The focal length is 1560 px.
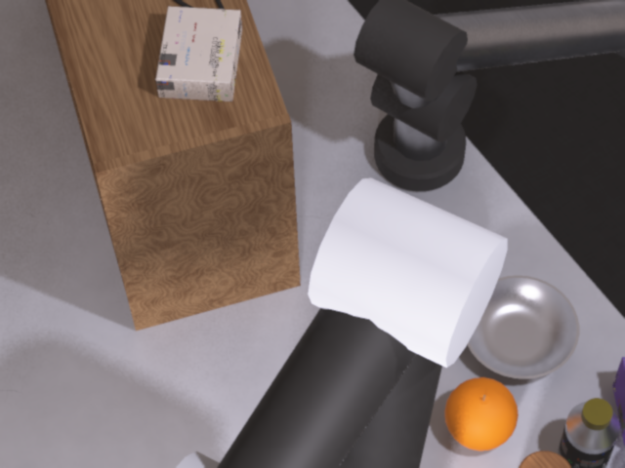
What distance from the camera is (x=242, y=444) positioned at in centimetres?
123.5

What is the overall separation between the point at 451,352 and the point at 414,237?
92 millimetres

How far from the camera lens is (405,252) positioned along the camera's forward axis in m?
1.136

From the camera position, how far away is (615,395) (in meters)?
1.689

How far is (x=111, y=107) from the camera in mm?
1509

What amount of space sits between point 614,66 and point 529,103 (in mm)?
179

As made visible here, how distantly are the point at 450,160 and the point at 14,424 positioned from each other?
57.8 cm

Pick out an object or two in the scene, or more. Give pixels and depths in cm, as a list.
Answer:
- bottle (590,435): 157.6 cm

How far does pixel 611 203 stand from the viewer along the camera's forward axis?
2.696 m

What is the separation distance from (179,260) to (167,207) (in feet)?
0.356

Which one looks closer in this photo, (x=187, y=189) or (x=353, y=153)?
(x=187, y=189)

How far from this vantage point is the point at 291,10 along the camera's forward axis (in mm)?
1978

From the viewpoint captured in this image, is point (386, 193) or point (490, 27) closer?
point (386, 193)

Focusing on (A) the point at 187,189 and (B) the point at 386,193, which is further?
(A) the point at 187,189

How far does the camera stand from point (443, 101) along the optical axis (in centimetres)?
170.2

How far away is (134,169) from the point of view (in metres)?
1.483

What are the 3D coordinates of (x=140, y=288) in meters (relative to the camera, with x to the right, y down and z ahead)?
(-0.184, 0.058, 1.672)

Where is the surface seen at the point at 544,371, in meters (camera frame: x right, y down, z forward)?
(0.250, 0.149, 1.688)
